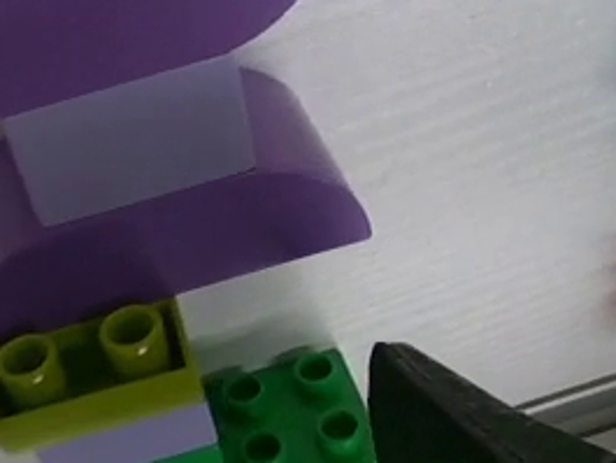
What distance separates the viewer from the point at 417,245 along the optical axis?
194 millimetres

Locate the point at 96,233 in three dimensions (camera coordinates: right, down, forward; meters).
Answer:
(-0.030, 0.000, 0.127)

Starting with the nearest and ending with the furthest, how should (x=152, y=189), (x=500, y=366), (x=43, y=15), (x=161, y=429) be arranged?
(x=43, y=15) < (x=152, y=189) < (x=161, y=429) < (x=500, y=366)

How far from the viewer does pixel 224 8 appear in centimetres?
11.3

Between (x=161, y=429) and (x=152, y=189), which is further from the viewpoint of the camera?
(x=161, y=429)

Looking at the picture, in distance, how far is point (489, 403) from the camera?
4.60 inches

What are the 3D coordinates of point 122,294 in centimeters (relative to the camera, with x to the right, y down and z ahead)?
(-2.8, 1.0, 13.5)

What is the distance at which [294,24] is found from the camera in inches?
6.04

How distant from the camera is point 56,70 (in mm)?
110

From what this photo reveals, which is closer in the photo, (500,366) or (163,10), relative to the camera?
(163,10)

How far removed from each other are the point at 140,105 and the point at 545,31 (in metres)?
0.084

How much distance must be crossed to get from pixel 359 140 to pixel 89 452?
75 millimetres

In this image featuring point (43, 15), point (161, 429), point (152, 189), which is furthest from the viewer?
point (161, 429)

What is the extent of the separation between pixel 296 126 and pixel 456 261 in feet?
0.226

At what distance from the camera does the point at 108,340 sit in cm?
13.0

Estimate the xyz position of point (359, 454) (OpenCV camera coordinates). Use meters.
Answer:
(0.010, 0.044, 0.183)

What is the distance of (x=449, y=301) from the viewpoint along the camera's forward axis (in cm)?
20.7

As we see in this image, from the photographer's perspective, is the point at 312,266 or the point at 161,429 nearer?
the point at 161,429

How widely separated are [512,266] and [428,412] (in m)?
0.092

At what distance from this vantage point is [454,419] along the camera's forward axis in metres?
0.111

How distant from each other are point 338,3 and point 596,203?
0.079 meters

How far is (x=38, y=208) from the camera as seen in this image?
0.405ft
